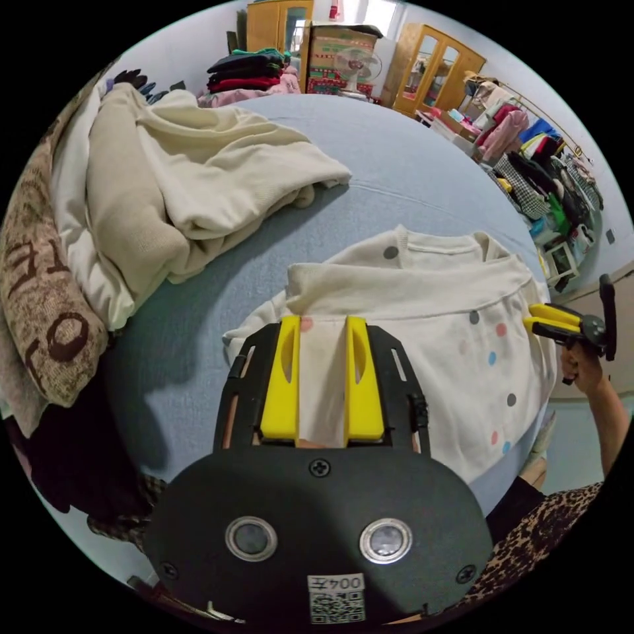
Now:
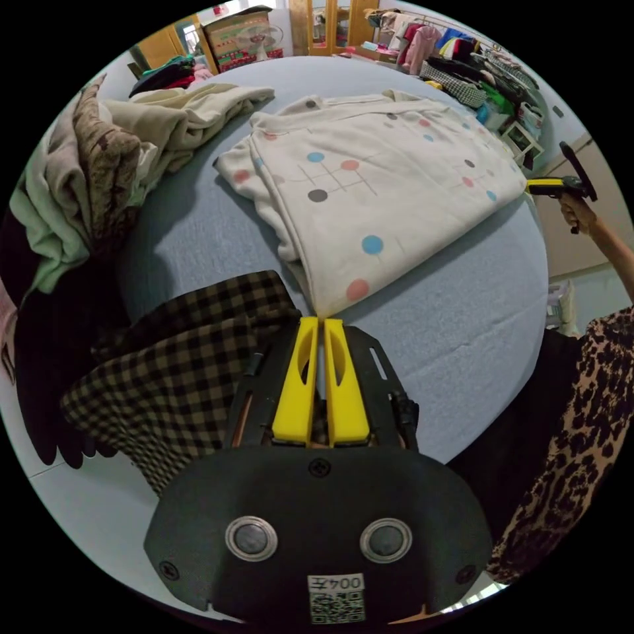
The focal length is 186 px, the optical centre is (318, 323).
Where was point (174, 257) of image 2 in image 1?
[168, 427]
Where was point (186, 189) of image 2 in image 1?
[185, 335]
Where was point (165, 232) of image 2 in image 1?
[157, 384]
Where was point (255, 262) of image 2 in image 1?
hidden
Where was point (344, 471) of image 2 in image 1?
on the gripper
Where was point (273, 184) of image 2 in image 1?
hidden
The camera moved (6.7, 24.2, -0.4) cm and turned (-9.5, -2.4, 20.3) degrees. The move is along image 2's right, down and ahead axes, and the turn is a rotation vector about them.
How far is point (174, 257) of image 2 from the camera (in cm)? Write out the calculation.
Same point in image 1: (168, 427)
Lens distortion: too large to triangulate
Estimated depth: about 19.6 cm
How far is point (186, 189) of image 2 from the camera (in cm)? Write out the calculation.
Same point in image 1: (185, 335)
Lens distortion: too large to triangulate
Estimated depth: about 20.0 cm
